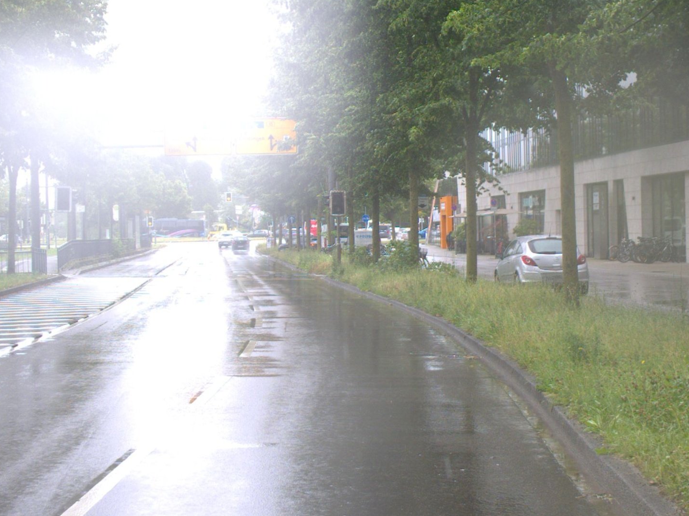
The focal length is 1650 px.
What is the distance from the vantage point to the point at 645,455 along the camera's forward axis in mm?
10198

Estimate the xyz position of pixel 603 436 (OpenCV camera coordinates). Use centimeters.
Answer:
(179, 123, 1138)

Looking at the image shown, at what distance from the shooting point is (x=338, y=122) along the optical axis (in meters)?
52.2

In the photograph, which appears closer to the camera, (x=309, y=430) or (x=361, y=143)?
(x=361, y=143)

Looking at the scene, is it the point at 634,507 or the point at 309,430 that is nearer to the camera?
the point at 634,507

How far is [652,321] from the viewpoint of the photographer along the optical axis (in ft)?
64.6

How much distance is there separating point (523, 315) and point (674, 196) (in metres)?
48.3

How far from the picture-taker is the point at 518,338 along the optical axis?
2003cm

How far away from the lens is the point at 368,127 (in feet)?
156

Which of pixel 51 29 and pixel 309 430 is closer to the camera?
pixel 51 29

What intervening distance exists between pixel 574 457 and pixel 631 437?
10.0 ft

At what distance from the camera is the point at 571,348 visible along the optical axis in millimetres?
17013

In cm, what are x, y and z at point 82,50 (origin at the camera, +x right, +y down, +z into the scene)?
(-722, -569, 4531)

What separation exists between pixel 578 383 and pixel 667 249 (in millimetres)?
52456

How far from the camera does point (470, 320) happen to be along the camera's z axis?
2572 cm

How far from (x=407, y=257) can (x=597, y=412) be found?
32.1m

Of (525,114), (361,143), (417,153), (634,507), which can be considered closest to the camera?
(634,507)

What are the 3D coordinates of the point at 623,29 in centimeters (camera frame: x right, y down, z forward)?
(361, -293, 2130)

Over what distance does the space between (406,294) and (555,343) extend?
1894 cm

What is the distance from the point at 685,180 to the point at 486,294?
134 ft

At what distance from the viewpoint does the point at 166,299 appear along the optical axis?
261 feet

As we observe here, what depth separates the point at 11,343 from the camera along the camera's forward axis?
76.1 ft

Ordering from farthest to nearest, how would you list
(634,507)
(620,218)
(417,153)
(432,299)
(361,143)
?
(620,218) > (361,143) > (417,153) > (432,299) > (634,507)
